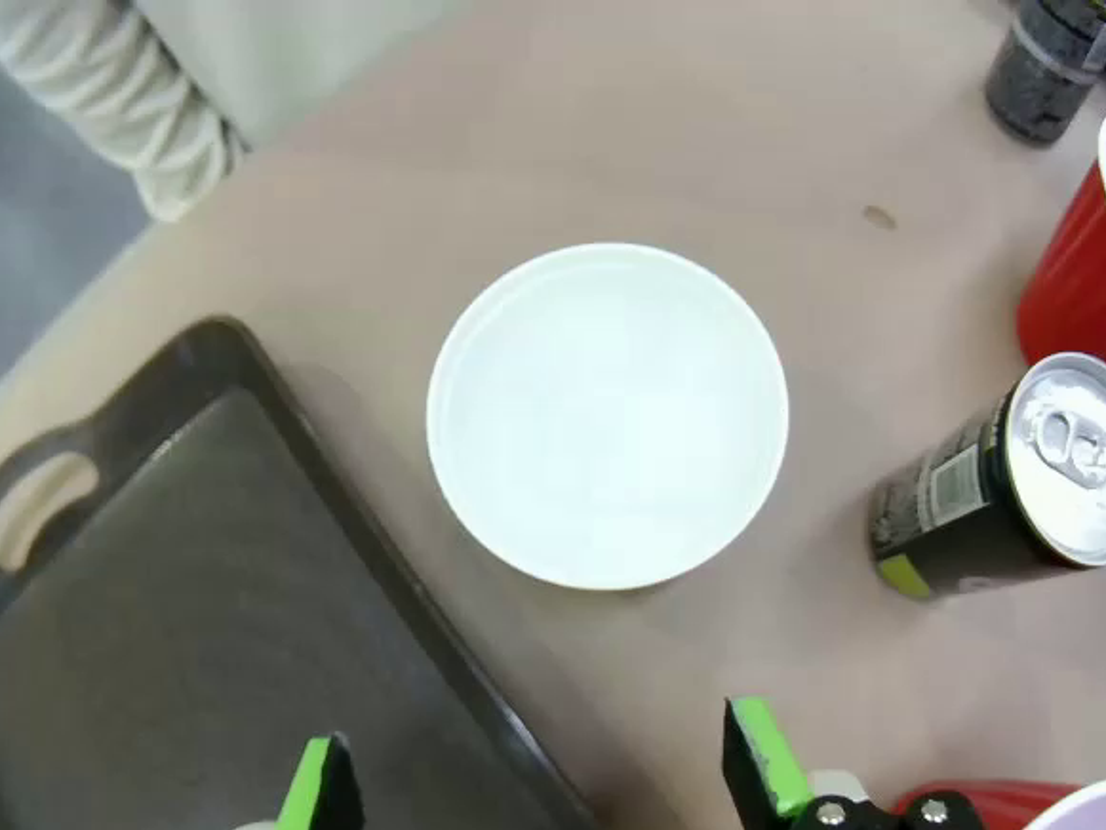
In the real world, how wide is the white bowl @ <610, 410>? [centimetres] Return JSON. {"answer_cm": 10.9}
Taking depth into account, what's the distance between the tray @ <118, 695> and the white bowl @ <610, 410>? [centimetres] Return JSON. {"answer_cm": 23.8}
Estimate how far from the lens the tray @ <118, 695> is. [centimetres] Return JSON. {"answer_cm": 26.0}
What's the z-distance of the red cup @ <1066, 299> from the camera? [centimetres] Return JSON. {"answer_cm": 18.3}
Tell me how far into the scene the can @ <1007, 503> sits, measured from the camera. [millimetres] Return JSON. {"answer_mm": 126}
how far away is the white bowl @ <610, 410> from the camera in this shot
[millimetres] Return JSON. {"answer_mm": 209}
